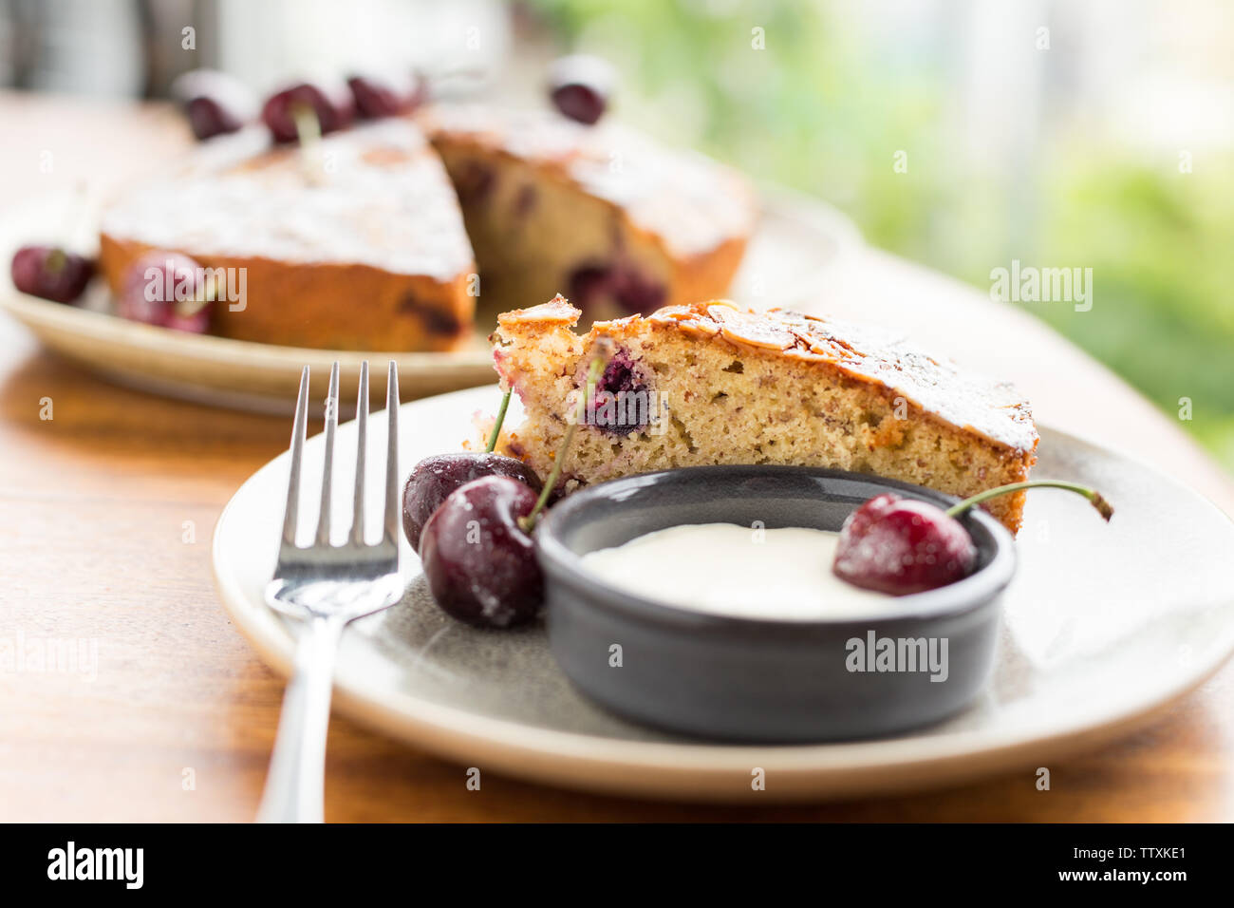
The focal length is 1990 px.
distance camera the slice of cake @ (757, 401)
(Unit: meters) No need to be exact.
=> Its depth is about 0.43m.
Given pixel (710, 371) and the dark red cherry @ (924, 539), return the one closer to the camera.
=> The closer one is the dark red cherry @ (924, 539).
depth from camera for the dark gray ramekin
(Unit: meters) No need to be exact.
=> Depth: 0.34m.
